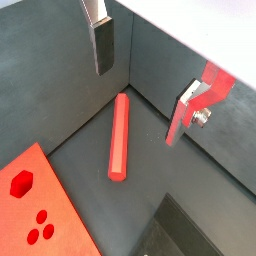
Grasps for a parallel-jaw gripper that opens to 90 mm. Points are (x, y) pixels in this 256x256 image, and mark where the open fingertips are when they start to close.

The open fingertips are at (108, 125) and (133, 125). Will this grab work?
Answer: Yes

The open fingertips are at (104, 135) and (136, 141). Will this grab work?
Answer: Yes

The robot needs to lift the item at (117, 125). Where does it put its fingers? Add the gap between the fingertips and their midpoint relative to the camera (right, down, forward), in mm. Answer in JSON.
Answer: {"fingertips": [[107, 135], [132, 137]], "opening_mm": 54, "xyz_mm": [-10, 12, 335]}

